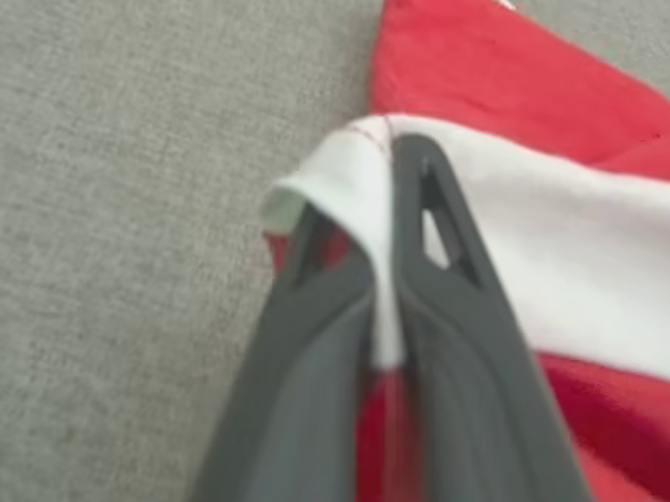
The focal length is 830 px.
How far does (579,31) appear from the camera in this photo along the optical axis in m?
0.28

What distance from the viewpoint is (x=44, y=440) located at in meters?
0.15

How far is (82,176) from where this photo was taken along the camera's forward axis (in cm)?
17.5

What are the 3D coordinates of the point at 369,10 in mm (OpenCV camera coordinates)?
(10, -72, 241)

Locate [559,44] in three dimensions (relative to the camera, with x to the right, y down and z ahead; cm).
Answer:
(6.4, -5.9, 22.9)

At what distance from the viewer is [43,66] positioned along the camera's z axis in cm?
18.8

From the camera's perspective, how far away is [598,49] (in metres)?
0.27

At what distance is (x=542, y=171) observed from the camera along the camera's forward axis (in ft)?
0.40

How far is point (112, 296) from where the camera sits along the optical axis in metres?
0.16

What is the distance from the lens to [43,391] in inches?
5.91

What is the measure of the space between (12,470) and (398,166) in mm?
88

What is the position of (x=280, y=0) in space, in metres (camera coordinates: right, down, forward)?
(-0.016, -0.071, 0.230)

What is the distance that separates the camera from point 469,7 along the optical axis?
0.23 metres
